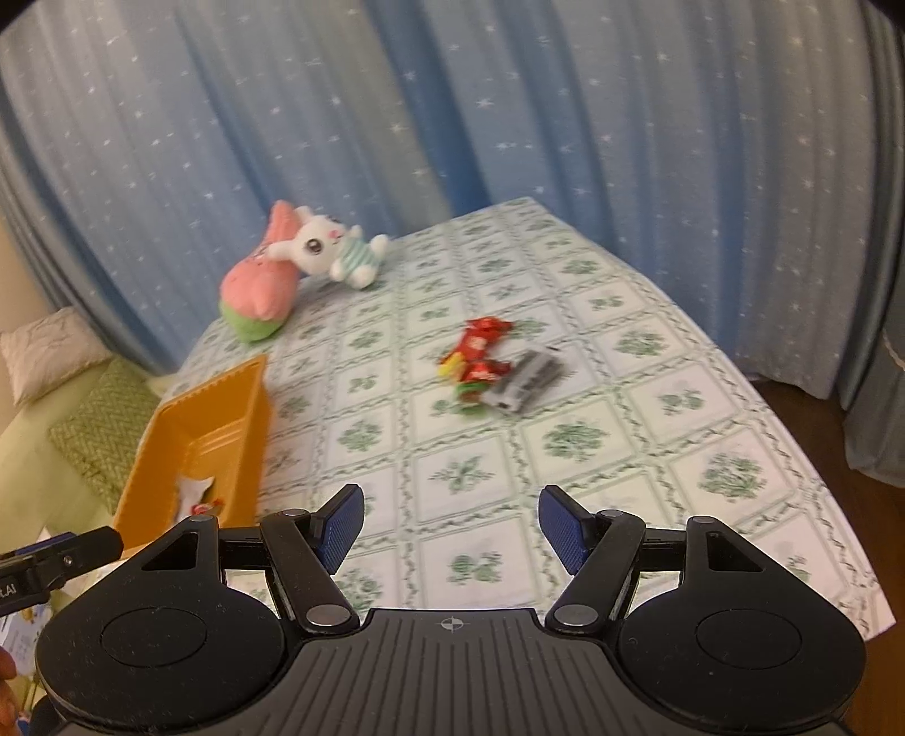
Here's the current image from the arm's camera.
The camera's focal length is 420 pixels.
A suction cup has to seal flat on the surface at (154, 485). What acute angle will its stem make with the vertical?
77 deg
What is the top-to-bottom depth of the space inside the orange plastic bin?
6 cm
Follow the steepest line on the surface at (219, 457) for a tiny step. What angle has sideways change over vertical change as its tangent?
89 deg
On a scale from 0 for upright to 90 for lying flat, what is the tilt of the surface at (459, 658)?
54 deg
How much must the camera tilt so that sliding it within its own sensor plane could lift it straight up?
37 deg
